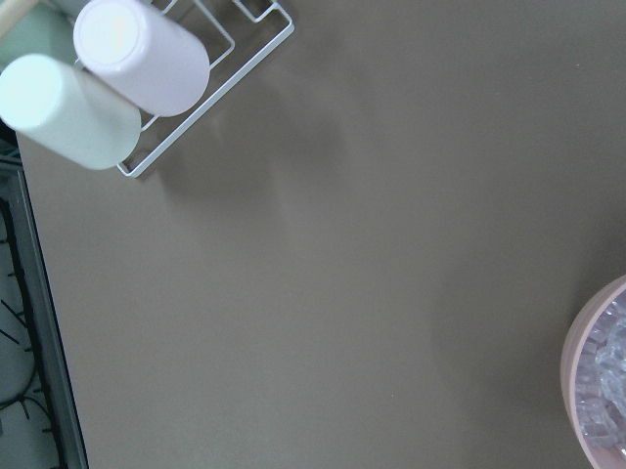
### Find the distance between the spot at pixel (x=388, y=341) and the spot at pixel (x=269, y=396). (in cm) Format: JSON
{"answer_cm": 13.0}

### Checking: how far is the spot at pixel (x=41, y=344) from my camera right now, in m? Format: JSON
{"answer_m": 1.292}

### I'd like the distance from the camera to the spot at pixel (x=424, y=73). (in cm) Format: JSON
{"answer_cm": 42.8}

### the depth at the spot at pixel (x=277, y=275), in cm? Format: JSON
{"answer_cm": 44.7}

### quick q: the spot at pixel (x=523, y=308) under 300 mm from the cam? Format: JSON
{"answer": false}

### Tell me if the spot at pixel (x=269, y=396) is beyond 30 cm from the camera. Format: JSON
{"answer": true}

